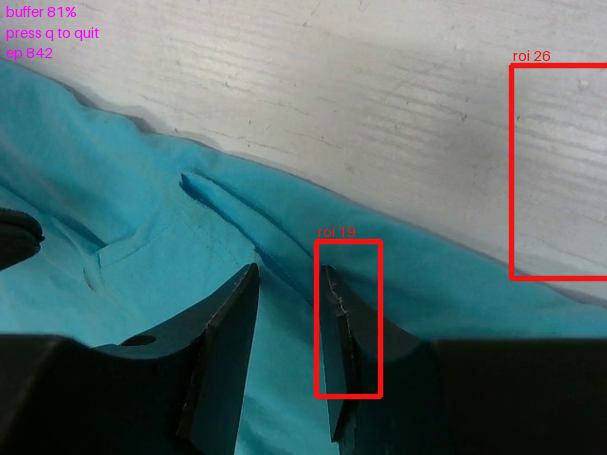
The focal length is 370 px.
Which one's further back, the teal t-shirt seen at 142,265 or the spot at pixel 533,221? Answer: The teal t-shirt seen at 142,265
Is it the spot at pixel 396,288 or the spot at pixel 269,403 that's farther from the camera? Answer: The spot at pixel 269,403
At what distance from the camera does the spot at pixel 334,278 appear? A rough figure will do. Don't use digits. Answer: Five inches
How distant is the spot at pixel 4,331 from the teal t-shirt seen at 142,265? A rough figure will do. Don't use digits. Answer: Seven inches
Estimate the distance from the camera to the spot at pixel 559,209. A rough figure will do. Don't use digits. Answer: Five inches
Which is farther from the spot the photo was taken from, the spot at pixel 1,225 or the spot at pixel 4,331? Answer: The spot at pixel 4,331
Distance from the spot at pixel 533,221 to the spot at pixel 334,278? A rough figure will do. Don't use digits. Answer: Three inches
